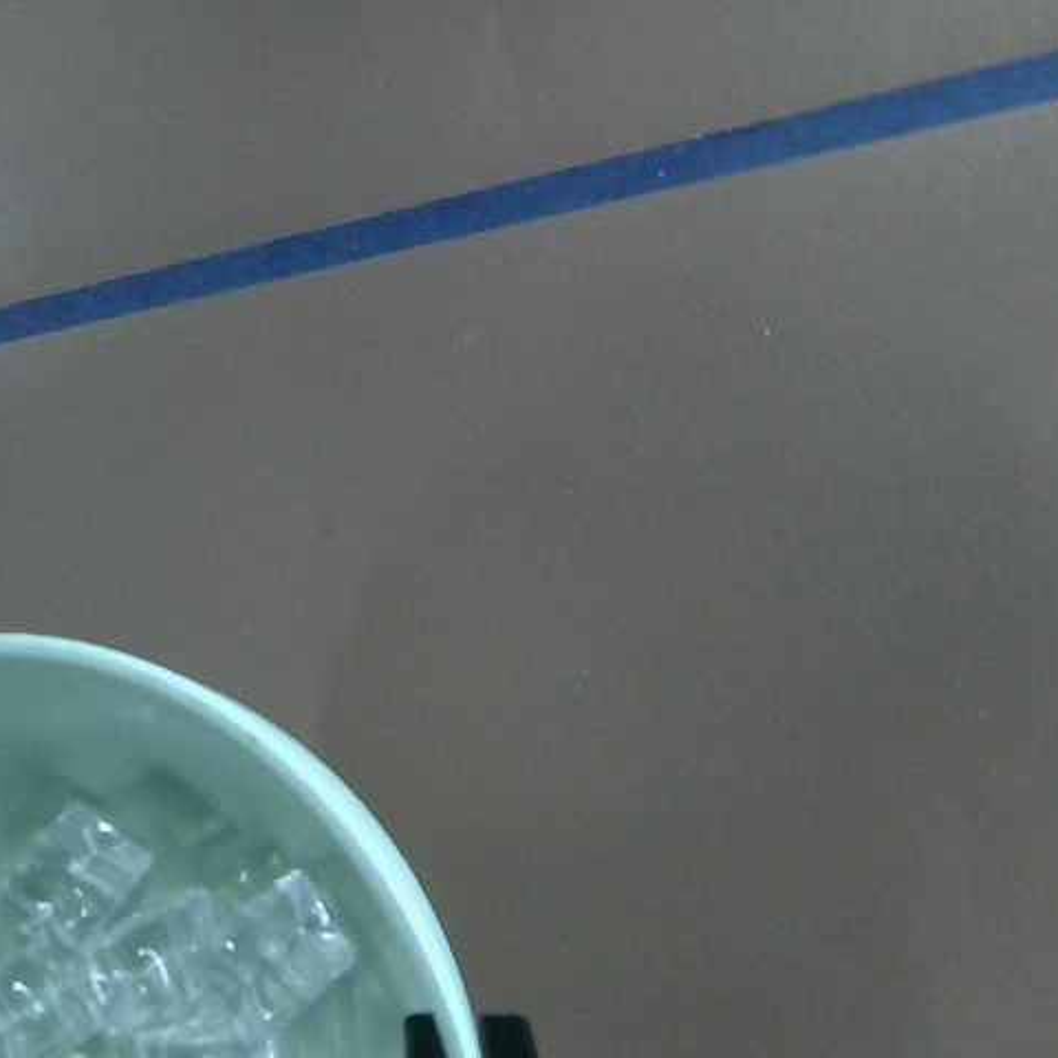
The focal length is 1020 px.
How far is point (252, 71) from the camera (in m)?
0.257
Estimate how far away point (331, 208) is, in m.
0.247
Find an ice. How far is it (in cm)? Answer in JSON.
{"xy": [73, 876], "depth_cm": 19.8}
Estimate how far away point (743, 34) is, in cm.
21.9
